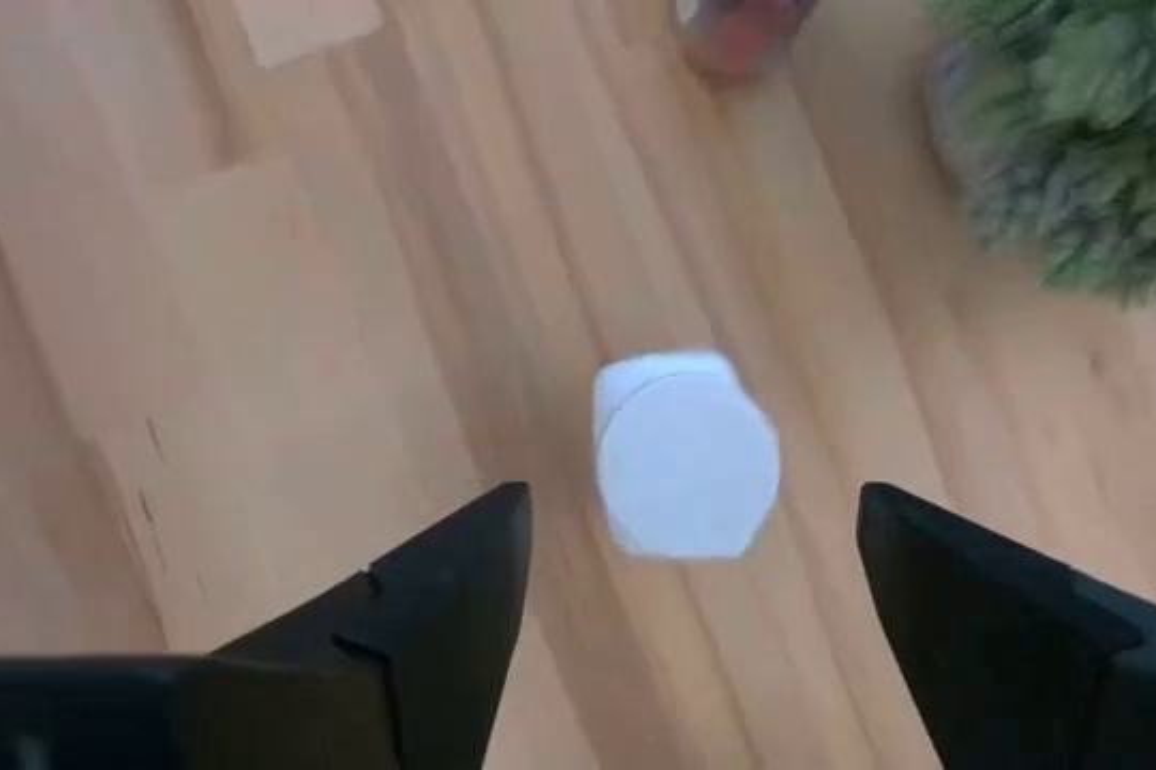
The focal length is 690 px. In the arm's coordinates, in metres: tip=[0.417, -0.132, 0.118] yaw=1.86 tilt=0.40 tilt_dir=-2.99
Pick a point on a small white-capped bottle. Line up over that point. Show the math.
Small white-capped bottle: pixel (686, 454)
Where the gripper would land: (677, 484)
Gap right in the image ≈ 0.001 m
Gap up in the image ≈ 0.006 m
Image right, in the arm's axes = (cos(yaw), sin(yaw)) = (cos(1.86), sin(1.86)) = (-0.285, 0.958)
Image up, in the arm's axes = (-sin(yaw), cos(yaw)) = (-0.958, -0.285)
Move = gap right × image right + gap up × image up = 0.001 × (-0.285, 0.958) + 0.006 × (-0.958, -0.285) = (-0.006, -0.001) m
Target = tip + move = (0.417, -0.132) + (-0.006, -0.001) = (0.411, -0.133) m
Length of the move = √((-0.006)² + (-0.001)²) = 0.006 m
Lined up before the move (within 0.02 m)? 0.006 < 0.02, so yes
